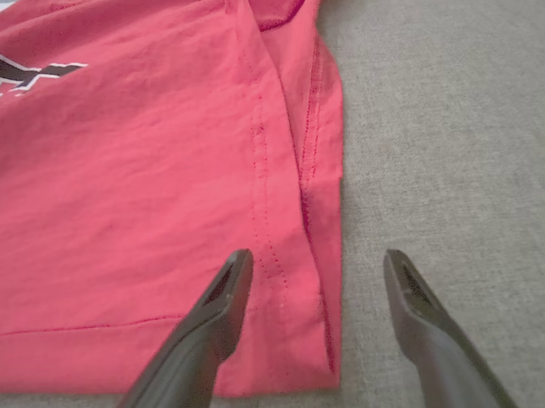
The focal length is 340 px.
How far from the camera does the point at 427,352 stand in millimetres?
68

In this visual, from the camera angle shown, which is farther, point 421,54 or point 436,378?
point 421,54

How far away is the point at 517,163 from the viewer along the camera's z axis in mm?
129

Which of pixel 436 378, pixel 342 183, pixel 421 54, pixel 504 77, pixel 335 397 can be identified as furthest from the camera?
pixel 421 54

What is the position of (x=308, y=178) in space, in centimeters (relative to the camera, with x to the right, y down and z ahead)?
(1.4, -1.0, 13.5)

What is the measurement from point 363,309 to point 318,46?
14.5cm

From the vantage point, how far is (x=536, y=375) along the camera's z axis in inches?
3.38

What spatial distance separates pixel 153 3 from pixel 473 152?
232 millimetres

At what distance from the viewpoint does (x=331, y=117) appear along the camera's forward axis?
0.155 m

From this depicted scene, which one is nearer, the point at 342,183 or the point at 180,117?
the point at 342,183

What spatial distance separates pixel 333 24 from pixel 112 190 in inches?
6.44

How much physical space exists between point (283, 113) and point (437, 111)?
0.071 meters

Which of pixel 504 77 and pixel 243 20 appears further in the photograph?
pixel 243 20

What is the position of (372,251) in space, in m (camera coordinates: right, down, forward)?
(0.035, 0.017, 0.116)

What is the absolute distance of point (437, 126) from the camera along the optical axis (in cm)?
14.7

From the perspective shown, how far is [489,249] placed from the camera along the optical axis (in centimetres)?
11.0

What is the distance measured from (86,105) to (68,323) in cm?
10.9

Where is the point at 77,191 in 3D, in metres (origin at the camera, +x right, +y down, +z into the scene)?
(-0.082, -0.005, 0.153)

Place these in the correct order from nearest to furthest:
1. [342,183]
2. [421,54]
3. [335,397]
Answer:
1. [335,397]
2. [342,183]
3. [421,54]

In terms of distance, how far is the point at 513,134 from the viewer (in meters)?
0.138

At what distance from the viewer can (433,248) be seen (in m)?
0.113

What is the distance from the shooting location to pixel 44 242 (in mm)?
140

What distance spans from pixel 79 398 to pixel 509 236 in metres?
0.153
